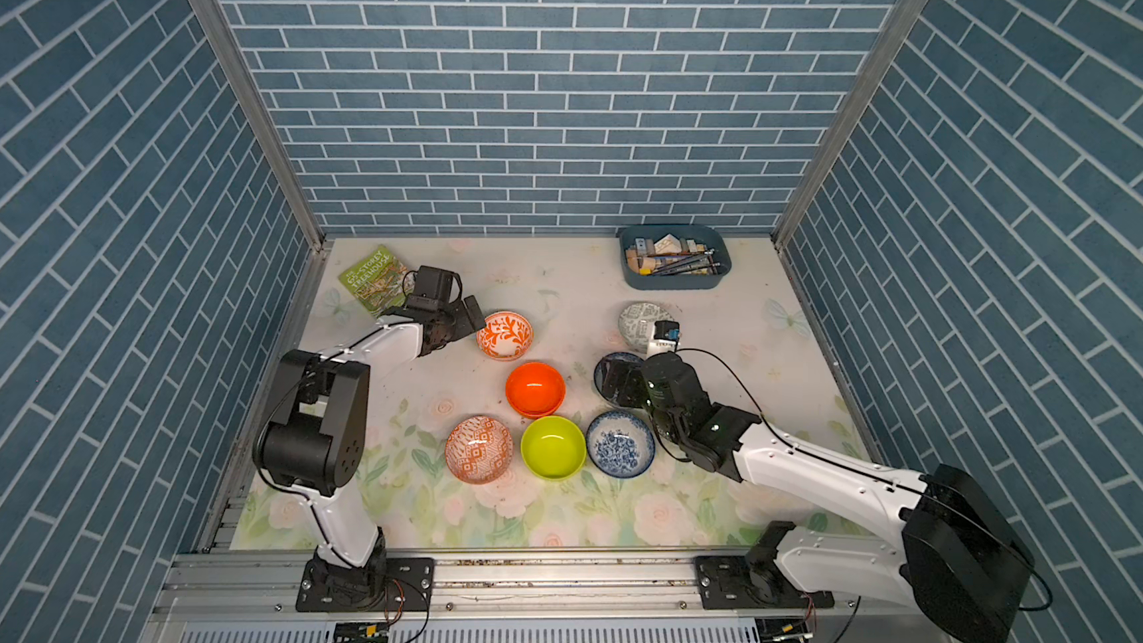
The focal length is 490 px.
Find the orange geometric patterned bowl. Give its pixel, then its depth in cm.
(479, 450), 87.9 cm
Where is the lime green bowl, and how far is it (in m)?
(553, 447), 0.884 m
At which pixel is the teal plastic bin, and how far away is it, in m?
(656, 257), 1.163 m
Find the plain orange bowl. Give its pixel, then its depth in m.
(535, 390), 0.931 m
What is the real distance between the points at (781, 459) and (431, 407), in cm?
61.8
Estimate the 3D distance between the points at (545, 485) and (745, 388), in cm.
37.2
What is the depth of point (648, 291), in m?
1.13
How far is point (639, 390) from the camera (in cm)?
75.5
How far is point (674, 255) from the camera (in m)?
1.17
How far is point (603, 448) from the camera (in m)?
0.88
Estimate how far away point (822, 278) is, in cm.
111.1
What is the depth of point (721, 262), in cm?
114.1
